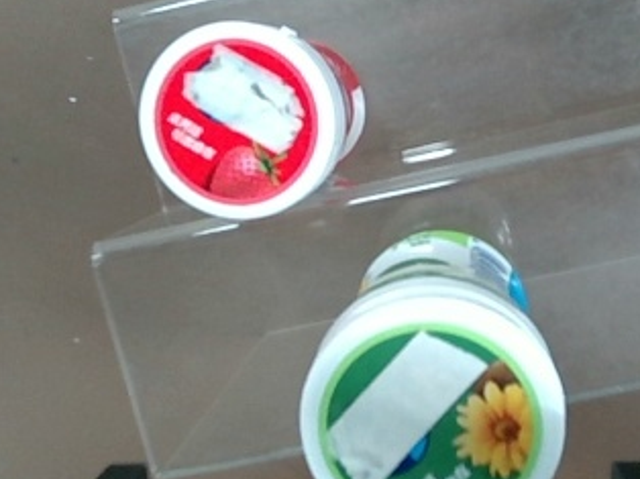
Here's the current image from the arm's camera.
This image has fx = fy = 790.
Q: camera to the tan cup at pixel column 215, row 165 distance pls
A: not found
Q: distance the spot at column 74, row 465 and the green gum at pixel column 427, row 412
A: 34.0 cm
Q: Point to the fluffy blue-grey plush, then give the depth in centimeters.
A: not in view
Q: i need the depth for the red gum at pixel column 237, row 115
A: 21.6 cm
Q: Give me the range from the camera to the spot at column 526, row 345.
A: 15.4 cm
